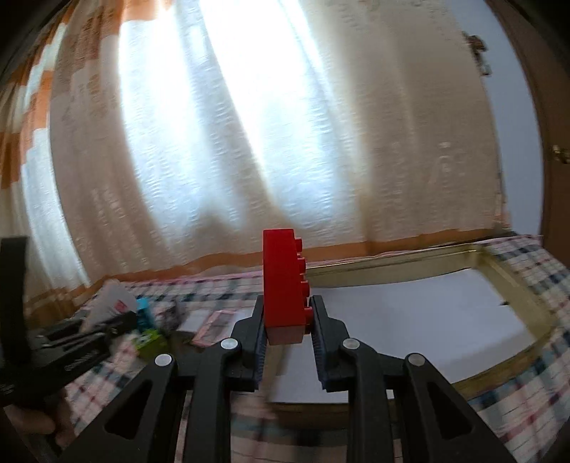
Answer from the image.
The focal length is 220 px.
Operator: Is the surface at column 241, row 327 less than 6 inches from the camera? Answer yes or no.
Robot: yes
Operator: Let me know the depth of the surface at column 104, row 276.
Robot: Depth: 21.4 inches.
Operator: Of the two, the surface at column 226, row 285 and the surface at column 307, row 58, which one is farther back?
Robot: The surface at column 226, row 285 is more distant.
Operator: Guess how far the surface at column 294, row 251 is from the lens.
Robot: Its depth is about 4.8 inches.
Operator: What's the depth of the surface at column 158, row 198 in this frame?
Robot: I'd estimate 15.5 inches.
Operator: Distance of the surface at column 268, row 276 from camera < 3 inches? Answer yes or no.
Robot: no
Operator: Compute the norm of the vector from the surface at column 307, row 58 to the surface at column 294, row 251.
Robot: About 13.0 inches.
